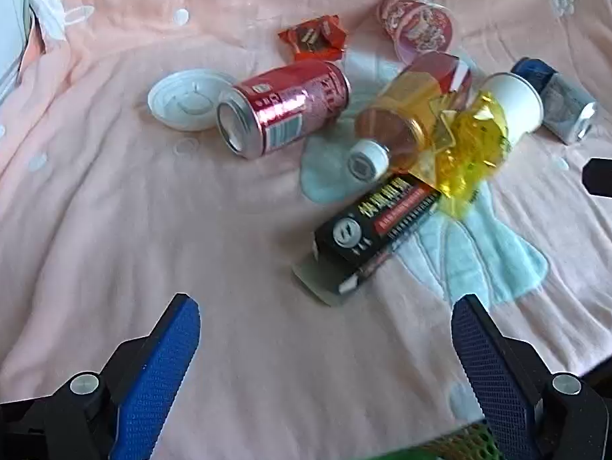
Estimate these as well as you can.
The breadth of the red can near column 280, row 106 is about 6 cm.
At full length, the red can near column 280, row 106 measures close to 12 cm.
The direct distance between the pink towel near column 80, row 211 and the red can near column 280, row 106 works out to 18 cm.
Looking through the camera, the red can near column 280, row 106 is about 32 cm away.
